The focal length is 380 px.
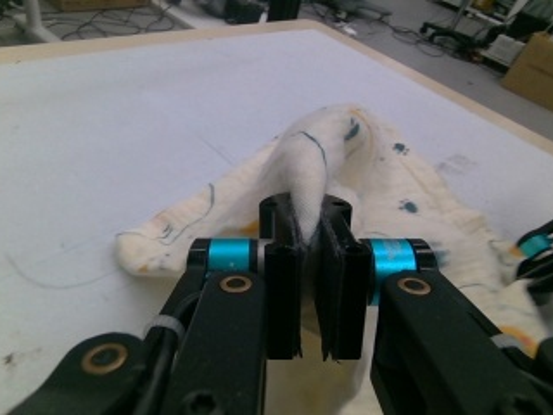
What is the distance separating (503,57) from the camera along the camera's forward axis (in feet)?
9.734

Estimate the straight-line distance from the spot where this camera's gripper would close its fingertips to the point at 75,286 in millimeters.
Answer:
120

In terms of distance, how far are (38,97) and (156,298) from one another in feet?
0.649

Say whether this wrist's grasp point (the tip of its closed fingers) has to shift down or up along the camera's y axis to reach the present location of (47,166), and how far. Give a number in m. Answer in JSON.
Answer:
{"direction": "up", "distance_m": 0.032}

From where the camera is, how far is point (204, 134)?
288 mm

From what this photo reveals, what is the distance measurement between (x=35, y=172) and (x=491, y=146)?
412 mm

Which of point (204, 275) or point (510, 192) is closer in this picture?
point (204, 275)

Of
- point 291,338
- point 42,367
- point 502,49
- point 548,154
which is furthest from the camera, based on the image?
point 502,49

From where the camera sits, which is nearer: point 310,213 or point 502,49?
point 310,213

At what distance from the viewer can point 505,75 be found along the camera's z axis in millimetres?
2729

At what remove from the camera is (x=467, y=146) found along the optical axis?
0.381 m

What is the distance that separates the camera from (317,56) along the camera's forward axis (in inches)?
18.46

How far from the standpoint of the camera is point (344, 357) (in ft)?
0.273

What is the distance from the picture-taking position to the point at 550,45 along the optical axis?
248.1 centimetres

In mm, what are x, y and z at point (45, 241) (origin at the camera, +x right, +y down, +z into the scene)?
(-117, 17, 186)

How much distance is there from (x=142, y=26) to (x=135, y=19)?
0.097m

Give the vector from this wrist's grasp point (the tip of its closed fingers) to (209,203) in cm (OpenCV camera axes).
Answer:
(-4.5, -1.0, 10.4)

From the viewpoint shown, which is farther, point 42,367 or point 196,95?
point 196,95

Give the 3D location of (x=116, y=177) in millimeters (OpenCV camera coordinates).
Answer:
(-100, -19, 232)

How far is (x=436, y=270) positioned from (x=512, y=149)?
395mm

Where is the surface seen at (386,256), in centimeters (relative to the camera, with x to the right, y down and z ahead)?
(2.4, 1.1, 8.2)

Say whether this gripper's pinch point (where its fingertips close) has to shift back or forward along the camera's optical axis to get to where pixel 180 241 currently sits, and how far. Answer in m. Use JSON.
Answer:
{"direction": "forward", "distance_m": 0.082}

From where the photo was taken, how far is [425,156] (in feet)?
1.128

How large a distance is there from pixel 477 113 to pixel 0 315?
20.25 inches

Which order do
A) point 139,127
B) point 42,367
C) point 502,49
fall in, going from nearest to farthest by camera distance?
point 42,367 < point 139,127 < point 502,49

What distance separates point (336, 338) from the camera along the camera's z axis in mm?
83

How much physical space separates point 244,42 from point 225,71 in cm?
9.3
